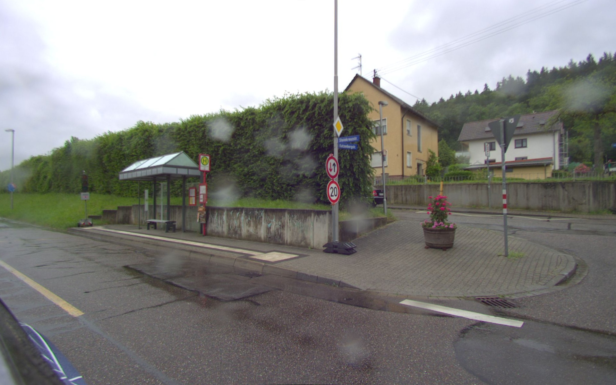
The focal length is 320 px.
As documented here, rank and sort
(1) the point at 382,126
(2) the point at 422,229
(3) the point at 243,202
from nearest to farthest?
(2) the point at 422,229, (1) the point at 382,126, (3) the point at 243,202

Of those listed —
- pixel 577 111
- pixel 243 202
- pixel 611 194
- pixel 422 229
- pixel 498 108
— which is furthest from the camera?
pixel 577 111

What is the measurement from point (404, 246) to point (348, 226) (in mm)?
1513

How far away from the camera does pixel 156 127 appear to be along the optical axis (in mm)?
17806

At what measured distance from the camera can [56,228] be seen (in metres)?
17.8

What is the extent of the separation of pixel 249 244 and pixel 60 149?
96.6 feet

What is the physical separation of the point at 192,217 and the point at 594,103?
22.6 m

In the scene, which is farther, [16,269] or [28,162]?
[28,162]

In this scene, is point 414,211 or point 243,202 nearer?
point 243,202

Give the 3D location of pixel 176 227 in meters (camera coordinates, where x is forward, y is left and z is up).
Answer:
(14.53, 5.75, -1.62)

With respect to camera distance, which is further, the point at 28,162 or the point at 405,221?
the point at 28,162

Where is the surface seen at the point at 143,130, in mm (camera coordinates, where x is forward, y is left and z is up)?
(18764, 9371, 3454)

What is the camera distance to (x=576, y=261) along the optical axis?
6017 millimetres

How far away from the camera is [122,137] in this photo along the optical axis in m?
20.6

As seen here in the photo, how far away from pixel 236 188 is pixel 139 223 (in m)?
4.83

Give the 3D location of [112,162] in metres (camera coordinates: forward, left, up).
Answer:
(21.97, 13.08, 1.95)

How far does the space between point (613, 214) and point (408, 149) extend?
52.3 feet

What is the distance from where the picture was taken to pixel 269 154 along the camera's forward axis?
1315 cm

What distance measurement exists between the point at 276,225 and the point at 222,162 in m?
6.89

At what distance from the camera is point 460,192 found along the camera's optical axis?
16550 millimetres

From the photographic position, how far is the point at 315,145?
11.0 meters

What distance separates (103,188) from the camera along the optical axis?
78.8ft

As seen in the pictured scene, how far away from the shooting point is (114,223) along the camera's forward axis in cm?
1806
